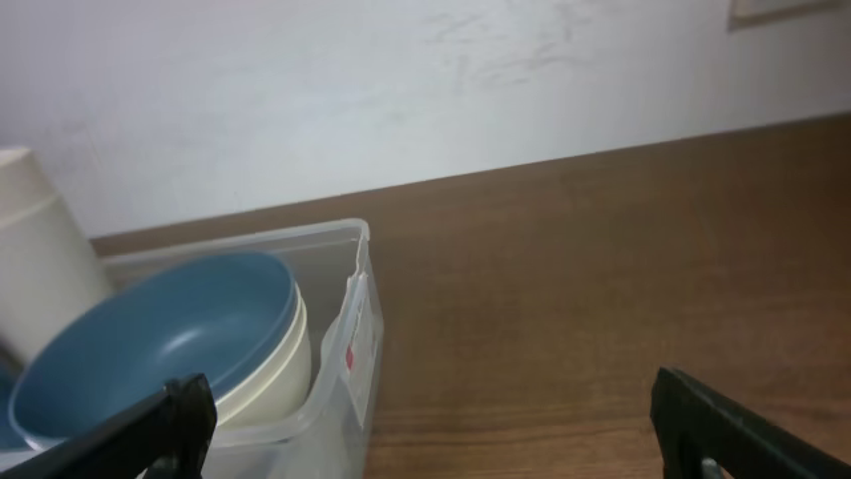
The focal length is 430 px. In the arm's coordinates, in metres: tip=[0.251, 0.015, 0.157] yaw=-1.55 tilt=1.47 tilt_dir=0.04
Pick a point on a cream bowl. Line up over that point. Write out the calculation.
Cream bowl: pixel (289, 359)
Where the gripper would land: below the image
Offset right in the image ≈ -0.102 m
Offset up in the image ≈ 0.123 m
Image right, in the arm's axes = (cos(yaw), sin(yaw)) = (cos(-1.55), sin(-1.55)) = (0.021, -1.000)
Image up, in the arm's axes = (-sin(yaw), cos(yaw)) = (1.000, 0.021)
Move = offset right · image right + offset up · image up = -0.102 · (0.021, -1.000) + 0.123 · (1.000, 0.021) = (0.121, 0.105) m
Goal = tip + move = (0.251, 0.015) + (0.121, 0.105) = (0.372, 0.120) m
Distance to move = √(0.121² + 0.105²) = 0.160 m
Lined up before the move (within 0.02 m)? 0.160 ≥ 0.02, so no
